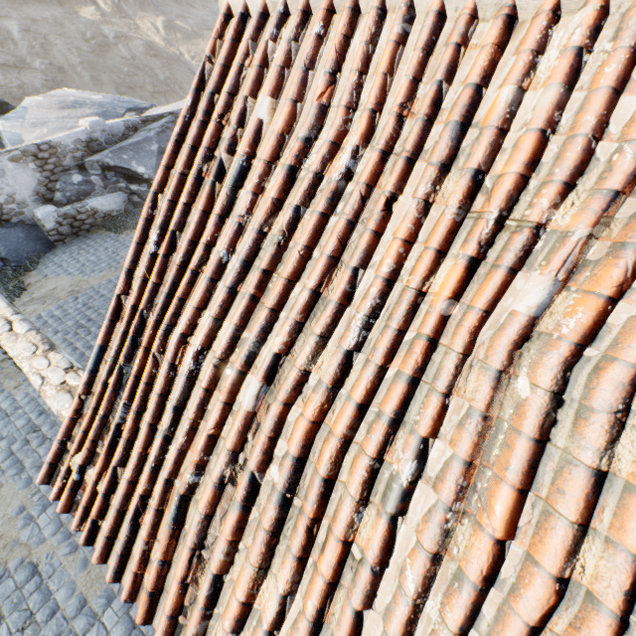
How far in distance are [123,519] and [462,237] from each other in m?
2.90

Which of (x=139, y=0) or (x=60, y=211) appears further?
(x=139, y=0)

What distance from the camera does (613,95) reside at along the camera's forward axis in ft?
4.48

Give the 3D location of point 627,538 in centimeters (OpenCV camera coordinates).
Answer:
(114, 81, 117)

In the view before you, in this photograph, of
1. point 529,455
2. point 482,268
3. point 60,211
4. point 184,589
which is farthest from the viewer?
point 60,211

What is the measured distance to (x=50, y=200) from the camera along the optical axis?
11539 mm

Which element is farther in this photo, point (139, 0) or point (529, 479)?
point (139, 0)

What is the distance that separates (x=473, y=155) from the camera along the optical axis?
5.15 feet

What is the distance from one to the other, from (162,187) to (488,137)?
2.31 meters

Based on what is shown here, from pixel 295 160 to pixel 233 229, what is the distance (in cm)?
60

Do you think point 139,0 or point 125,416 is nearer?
point 125,416

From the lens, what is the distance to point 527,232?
1414 millimetres

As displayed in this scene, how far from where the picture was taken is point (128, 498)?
7.47 feet

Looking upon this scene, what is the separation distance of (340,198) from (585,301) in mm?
1297

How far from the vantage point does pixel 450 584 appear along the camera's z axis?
1.41m

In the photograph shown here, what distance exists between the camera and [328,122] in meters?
1.99

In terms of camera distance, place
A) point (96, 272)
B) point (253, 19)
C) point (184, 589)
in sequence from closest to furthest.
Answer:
point (184, 589) → point (253, 19) → point (96, 272)

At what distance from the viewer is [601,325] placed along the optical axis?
130 cm

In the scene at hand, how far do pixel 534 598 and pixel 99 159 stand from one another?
51.5ft

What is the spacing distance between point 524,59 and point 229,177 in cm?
178

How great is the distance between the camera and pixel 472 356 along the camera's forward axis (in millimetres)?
1492

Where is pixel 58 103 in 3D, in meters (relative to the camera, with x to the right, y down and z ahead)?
(-12.84, -10.58, 15.71)

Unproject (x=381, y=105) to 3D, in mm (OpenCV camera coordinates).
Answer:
(365, -1226, 1837)
